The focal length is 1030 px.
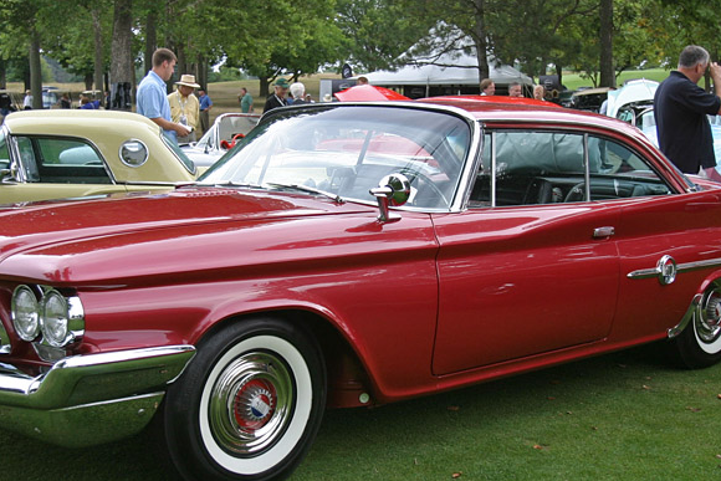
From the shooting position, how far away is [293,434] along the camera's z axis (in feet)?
13.2

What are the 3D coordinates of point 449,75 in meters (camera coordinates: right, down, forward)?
(3.71, -6.90, 43.16)

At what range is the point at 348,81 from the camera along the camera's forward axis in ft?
150

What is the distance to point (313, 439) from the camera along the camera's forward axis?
4190 mm

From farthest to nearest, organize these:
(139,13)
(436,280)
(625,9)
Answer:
(625,9)
(139,13)
(436,280)

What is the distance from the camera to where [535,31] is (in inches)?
1454

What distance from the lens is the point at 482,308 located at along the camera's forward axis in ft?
14.6

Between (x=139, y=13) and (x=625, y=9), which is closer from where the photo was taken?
(x=139, y=13)

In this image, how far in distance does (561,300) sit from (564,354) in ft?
1.04

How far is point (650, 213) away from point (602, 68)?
24.0 metres

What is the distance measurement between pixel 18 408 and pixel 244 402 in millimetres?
830

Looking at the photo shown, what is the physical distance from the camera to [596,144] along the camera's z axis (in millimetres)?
5331

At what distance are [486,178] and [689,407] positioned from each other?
5.38ft

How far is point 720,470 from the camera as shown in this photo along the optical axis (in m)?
4.29

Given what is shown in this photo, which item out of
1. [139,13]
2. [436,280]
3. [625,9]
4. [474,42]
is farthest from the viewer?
[474,42]

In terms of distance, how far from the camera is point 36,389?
335 cm

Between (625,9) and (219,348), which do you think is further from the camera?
(625,9)

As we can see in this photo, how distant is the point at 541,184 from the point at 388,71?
4214 cm

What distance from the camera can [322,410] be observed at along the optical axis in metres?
4.10

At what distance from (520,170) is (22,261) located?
7.98 feet

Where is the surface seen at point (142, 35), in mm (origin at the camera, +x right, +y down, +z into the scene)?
(-8909, -8363, 42003)

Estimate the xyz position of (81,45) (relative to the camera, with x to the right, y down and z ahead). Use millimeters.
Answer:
(-14017, -9788, 51608)

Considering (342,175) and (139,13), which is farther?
(139,13)
